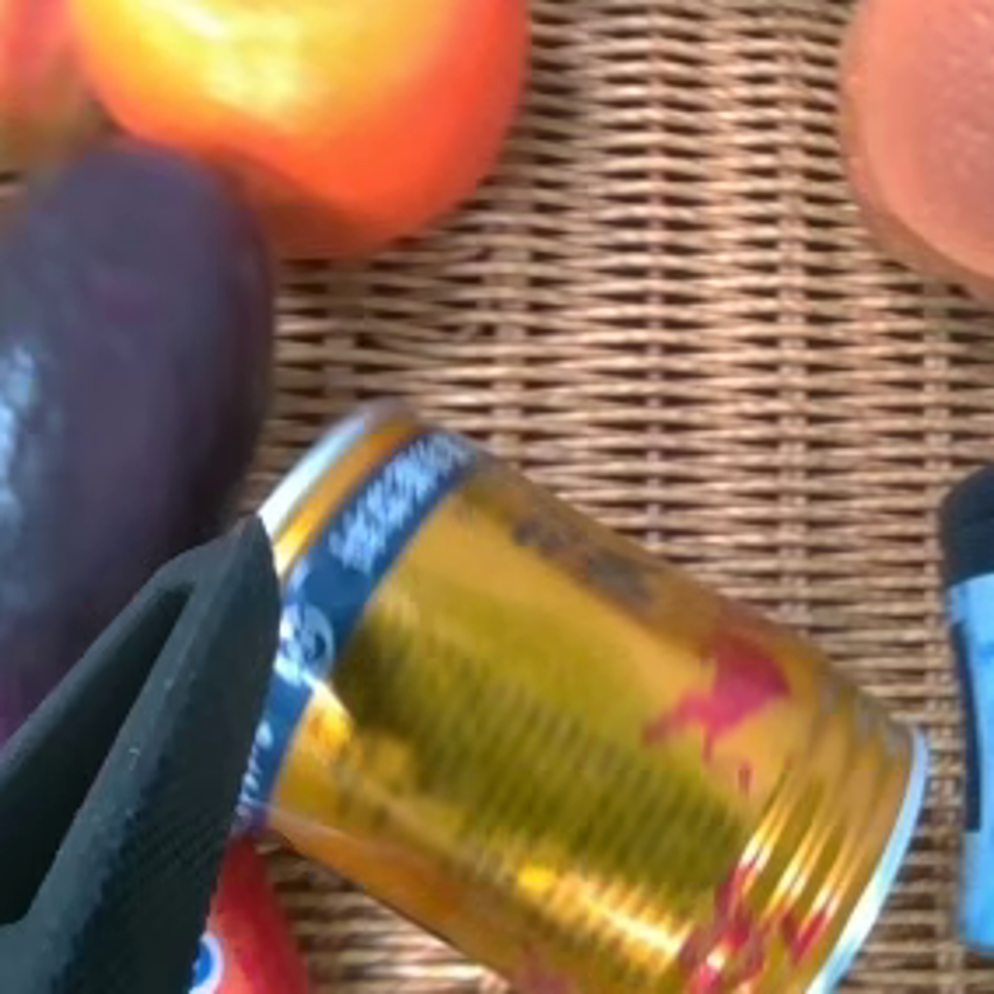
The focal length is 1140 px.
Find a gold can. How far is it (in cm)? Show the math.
Location: (593, 771)
Opposite edges: (437, 937), (660, 560)
Span in the image = √((660 − 437)² + (937 − 560)²) = 438 px
Real span ≈ 5.9 cm
Depth = focal length × real span / span in the image = 1140 × 5.9 / 438 = 15.4 cm
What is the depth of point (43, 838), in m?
0.087
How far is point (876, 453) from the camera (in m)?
0.223
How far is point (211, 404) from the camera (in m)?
0.159
